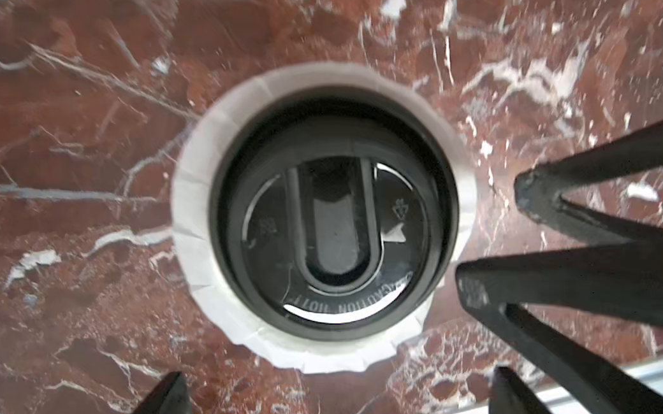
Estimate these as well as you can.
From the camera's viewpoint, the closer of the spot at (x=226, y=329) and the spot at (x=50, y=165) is the spot at (x=226, y=329).
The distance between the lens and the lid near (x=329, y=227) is 14.0 centimeters.
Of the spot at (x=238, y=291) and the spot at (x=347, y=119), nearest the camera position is the spot at (x=347, y=119).
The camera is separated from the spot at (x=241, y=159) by 14.1 centimeters.
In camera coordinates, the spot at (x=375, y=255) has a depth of 14.3 centimeters.
